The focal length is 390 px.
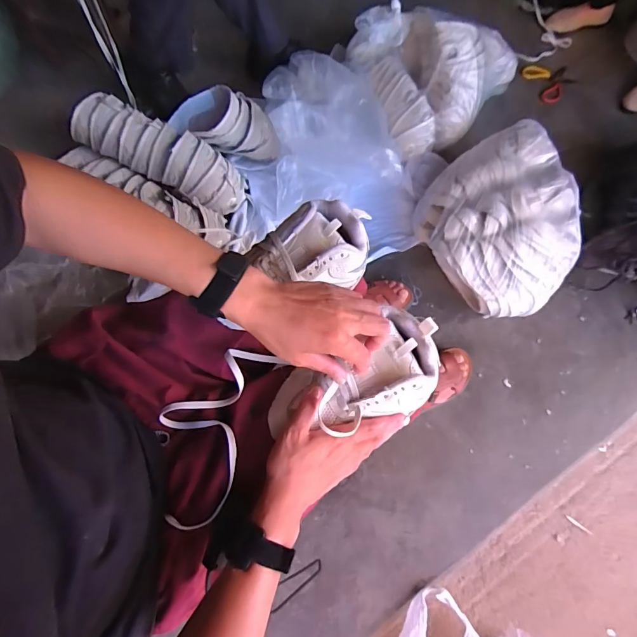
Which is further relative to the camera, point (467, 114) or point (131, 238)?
point (467, 114)

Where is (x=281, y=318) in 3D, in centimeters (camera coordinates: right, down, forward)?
(-3.5, 0.0, 36.7)

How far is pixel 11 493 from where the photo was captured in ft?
0.92

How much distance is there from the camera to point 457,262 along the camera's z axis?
2.915 ft

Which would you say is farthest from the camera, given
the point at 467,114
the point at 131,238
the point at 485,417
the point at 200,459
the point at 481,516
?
the point at 467,114

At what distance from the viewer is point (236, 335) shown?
481mm

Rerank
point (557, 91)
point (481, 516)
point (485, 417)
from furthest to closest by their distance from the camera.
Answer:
point (557, 91), point (485, 417), point (481, 516)

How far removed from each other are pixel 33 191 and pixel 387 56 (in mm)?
1045

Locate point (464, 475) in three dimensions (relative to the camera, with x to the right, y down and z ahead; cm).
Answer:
(32.9, 35.3, 87.1)

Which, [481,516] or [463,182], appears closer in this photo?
[481,516]

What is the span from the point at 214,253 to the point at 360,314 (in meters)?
0.15

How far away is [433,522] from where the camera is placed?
0.83m

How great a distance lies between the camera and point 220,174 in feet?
3.04

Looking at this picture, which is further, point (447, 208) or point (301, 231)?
point (447, 208)

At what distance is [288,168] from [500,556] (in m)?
1.01

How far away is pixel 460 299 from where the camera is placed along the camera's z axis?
3.280 feet

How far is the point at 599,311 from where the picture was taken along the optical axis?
3.285 feet

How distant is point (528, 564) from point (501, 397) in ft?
1.17

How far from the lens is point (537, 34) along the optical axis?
1302mm

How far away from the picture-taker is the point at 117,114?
89.0 centimetres

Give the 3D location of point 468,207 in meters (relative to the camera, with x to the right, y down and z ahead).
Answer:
(0.353, -0.260, 0.911)

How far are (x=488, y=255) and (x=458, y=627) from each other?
78.4 centimetres

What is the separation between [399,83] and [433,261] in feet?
1.55
